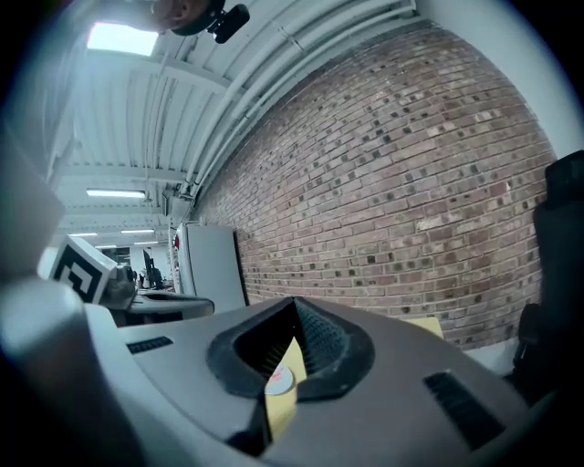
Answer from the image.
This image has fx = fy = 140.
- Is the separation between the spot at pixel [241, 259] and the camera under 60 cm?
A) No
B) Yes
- A
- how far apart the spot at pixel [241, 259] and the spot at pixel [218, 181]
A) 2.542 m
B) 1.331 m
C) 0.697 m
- B
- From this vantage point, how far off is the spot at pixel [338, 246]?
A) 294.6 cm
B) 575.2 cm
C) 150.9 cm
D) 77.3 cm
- D
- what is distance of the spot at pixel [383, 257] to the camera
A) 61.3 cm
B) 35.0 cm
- A
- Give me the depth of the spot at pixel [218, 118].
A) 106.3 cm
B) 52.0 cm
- A
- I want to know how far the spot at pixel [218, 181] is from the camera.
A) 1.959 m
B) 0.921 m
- A
